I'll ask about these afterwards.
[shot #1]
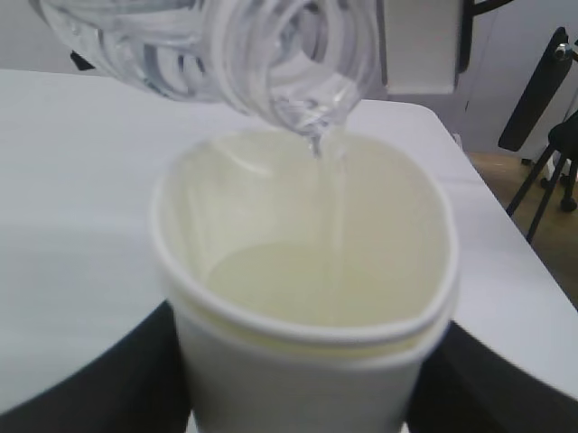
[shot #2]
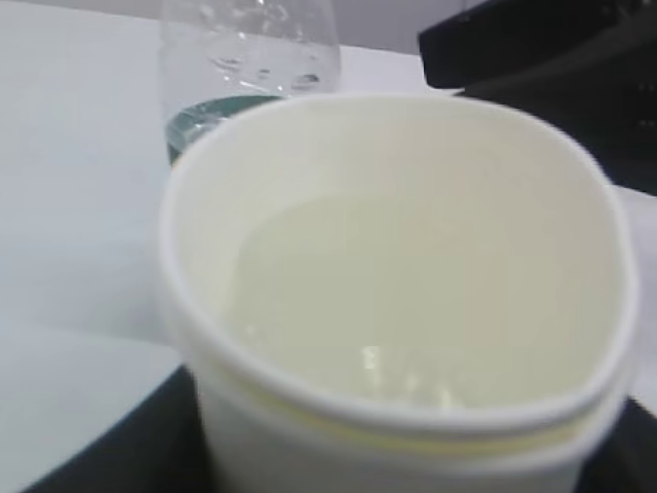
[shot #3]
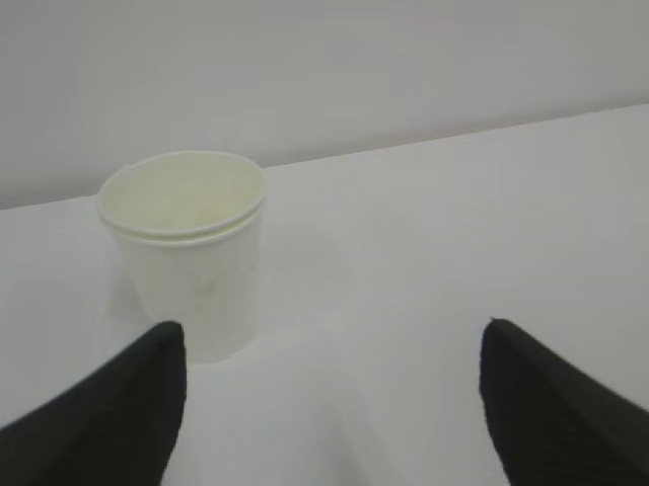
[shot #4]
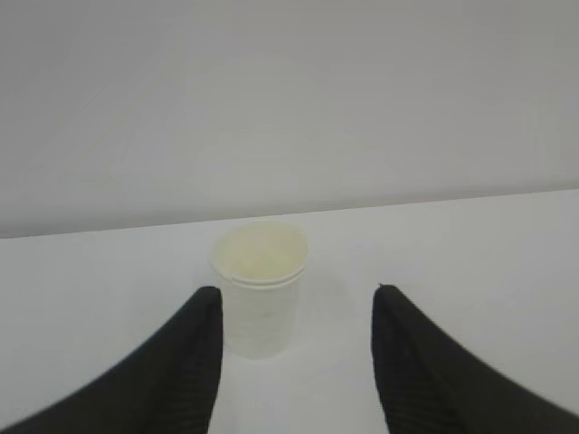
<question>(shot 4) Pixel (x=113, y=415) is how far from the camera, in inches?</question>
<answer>2.6 in</answer>
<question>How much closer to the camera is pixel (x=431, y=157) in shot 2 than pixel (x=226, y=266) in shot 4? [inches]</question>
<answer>8.0 in</answer>
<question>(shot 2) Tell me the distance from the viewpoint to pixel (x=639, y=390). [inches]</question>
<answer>10.4 in</answer>
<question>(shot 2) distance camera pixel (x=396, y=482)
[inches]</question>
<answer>2.8 in</answer>
